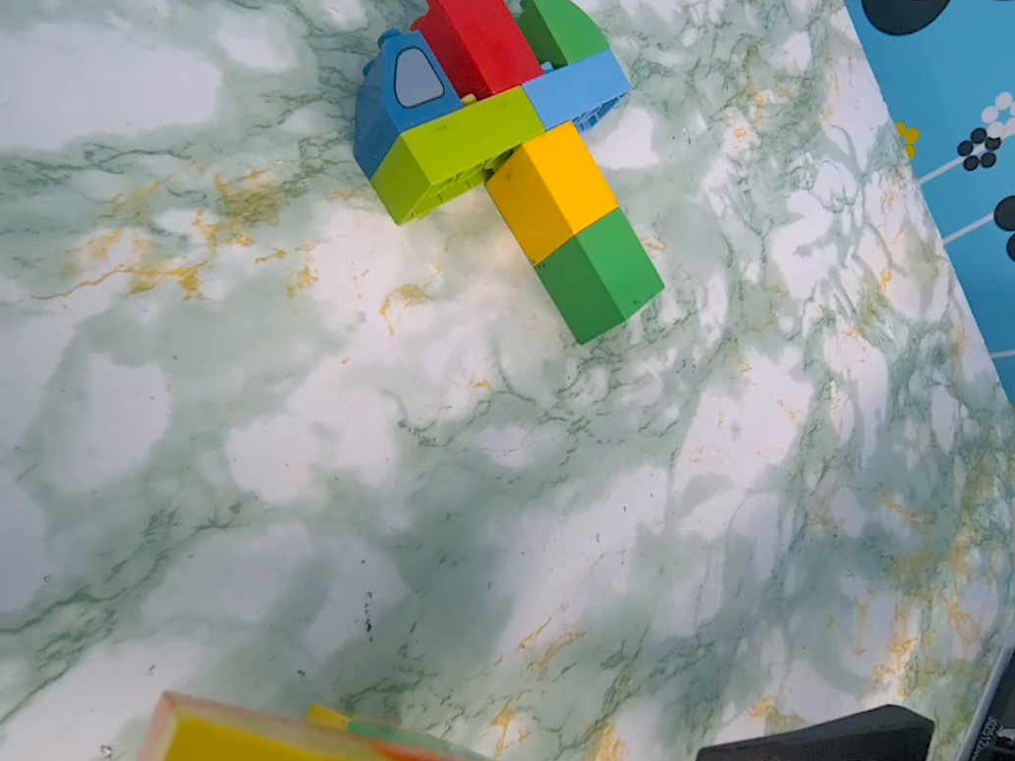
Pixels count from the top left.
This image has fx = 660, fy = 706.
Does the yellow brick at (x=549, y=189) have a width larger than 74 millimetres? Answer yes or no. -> No
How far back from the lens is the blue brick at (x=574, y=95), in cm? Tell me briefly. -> The depth of the blue brick at (x=574, y=95) is 27.8 centimetres.
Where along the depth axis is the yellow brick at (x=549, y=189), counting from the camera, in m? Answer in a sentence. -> Seen from the camera, the yellow brick at (x=549, y=189) lies at a depth of 0.260 metres.
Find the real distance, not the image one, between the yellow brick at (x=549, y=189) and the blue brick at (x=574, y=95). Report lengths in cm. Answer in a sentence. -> The Euclidean distance from the yellow brick at (x=549, y=189) to the blue brick at (x=574, y=95) measures 4.8 centimetres.
